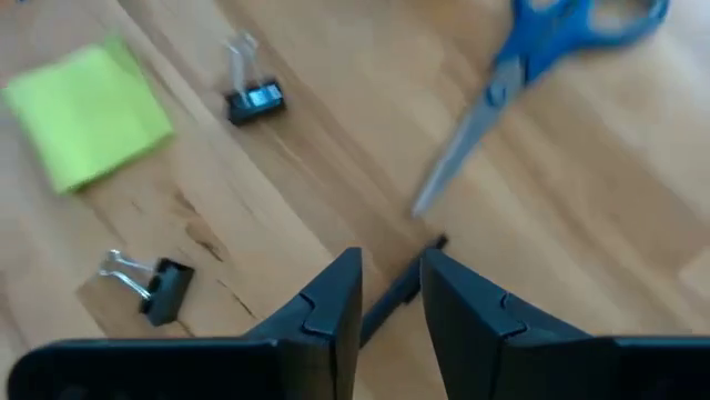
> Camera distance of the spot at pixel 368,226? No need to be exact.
8 in
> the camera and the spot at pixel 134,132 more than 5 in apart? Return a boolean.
true
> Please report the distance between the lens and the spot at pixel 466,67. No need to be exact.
8 in
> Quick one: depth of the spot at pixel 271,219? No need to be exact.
8 in
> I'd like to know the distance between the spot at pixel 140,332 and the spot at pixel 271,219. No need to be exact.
4 in
